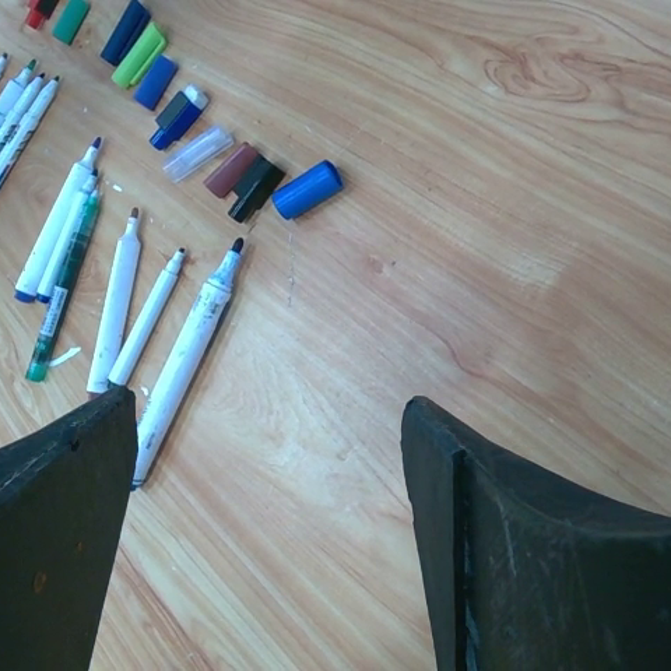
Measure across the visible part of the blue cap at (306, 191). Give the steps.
True span: about 3.3 cm
Endpoints: (277, 210), (337, 172)
Apparent span = sqrt((337 - 277)^2 + (210 - 172)^2) = 71 px
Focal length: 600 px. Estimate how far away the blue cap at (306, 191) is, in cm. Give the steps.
Distance from the camera = focal length * true span / apparent span = 600 * 3.3 / 71 = 27.9 cm
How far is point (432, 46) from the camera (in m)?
0.271
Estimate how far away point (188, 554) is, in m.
0.290
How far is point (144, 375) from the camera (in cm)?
32.3
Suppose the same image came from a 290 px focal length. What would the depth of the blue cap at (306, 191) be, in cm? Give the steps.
Distance from the camera = focal length * true span / apparent span = 290 * 3.3 / 71 = 13.5 cm
